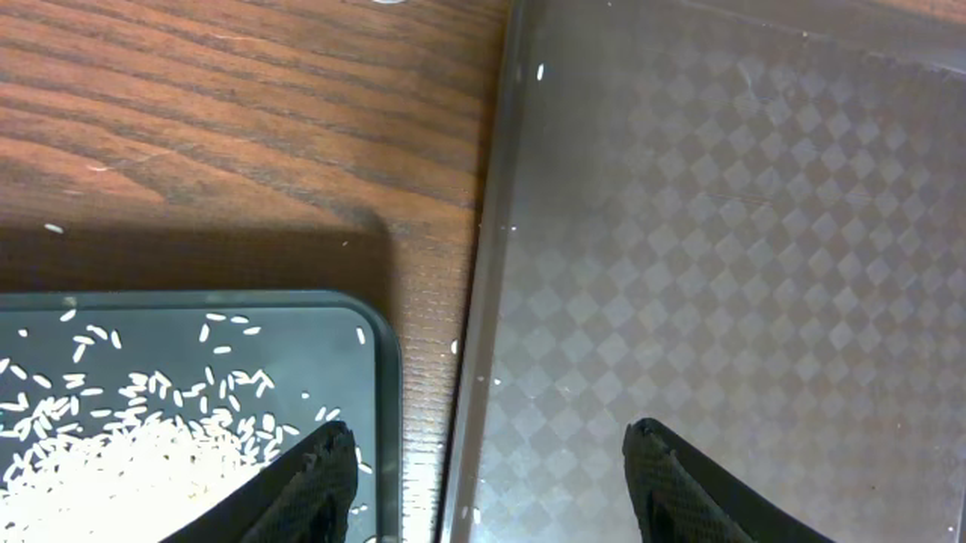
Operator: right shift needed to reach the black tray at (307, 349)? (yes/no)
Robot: No
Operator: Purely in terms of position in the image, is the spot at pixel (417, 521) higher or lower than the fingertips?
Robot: Lower
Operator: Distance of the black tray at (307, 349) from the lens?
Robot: About 7.8 inches
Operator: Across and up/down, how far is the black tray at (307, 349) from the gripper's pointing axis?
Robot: 2.9 inches to the left, 1.7 inches down
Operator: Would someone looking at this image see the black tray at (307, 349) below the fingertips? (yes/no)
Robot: No
